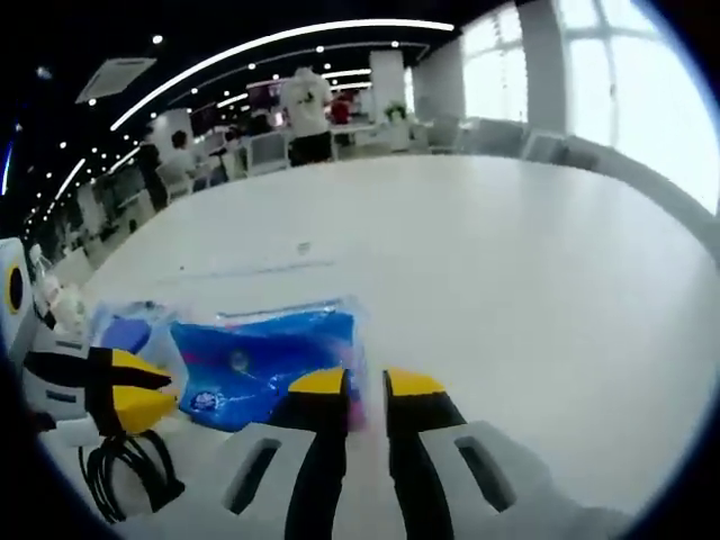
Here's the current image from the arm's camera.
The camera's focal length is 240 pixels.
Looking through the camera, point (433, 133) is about 2.337m away.
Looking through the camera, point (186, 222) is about 0.465m away.
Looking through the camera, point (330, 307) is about 0.196m away.
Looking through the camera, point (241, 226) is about 0.369m away.
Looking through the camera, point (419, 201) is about 0.372m away.
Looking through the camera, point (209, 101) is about 3.508m away.
